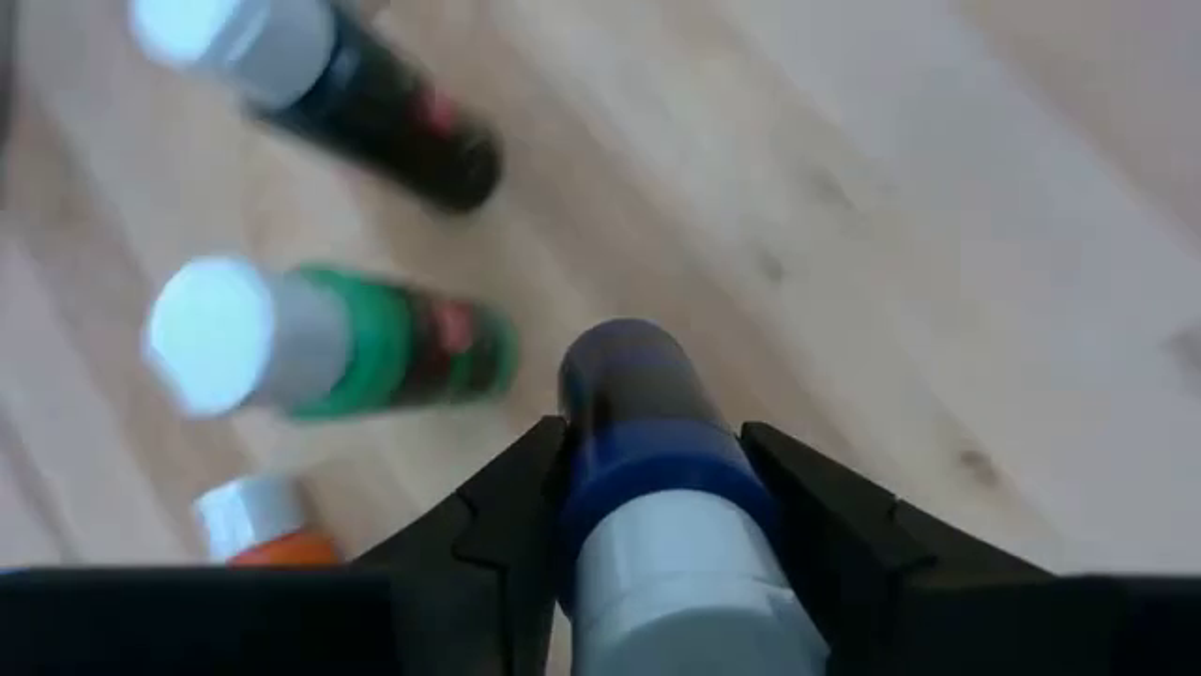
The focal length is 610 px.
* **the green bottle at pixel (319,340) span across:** 0.032 meters
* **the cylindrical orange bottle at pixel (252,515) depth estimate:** 0.191 meters
